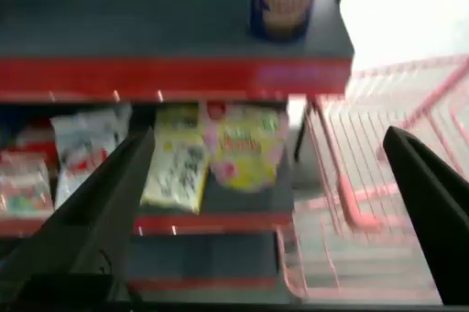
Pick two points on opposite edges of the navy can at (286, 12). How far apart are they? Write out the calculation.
Actual size ≈ 5.6 cm
Edge pixels: (250, 12), (310, 12)
Size in pixels = 310 - 250 = 60 px
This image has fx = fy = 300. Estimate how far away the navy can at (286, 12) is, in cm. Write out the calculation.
Depth = focal length * actual size / size in pixels = 300 * 5.6 / 60 = 28.0 cm
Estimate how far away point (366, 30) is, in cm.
203.4
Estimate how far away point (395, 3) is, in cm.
220.4
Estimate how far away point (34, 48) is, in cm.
29.5
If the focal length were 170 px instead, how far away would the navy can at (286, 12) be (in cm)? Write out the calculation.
Depth = focal length * actual size / size in pixels = 170 * 5.6 / 60 = 15.9 cm
